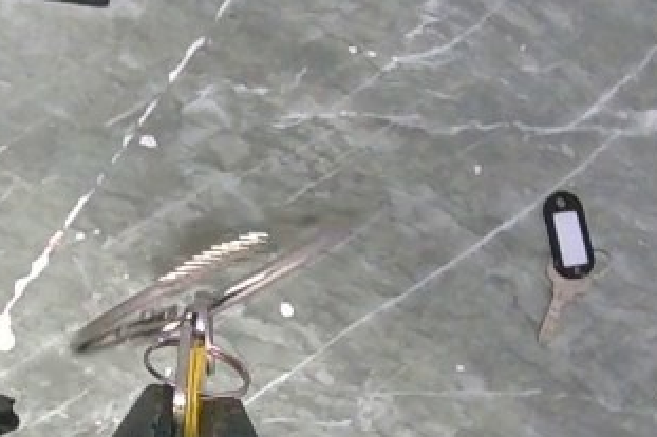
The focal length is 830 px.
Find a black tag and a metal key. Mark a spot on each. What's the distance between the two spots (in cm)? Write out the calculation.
Black tag: at (562, 212), depth ≈ 45.1 cm
Metal key: at (567, 290), depth ≈ 44.9 cm
Offset in the image plane ≈ 4.3 cm
Depth offset = 45.1 − 44.9 = 0.2 cm
Straight-line distance = √(offset in the image plane² + depth offset²) = √(4.3² + 0.2²) = 4.3 cm
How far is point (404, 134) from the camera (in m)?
0.445
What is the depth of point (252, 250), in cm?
42.9
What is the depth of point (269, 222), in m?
0.432
